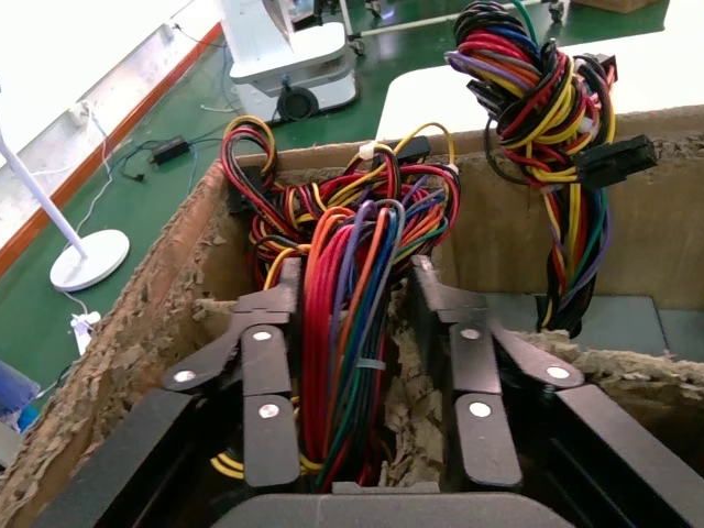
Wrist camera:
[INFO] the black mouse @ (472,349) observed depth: Not in frame.
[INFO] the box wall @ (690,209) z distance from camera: 19.8 centimeters.
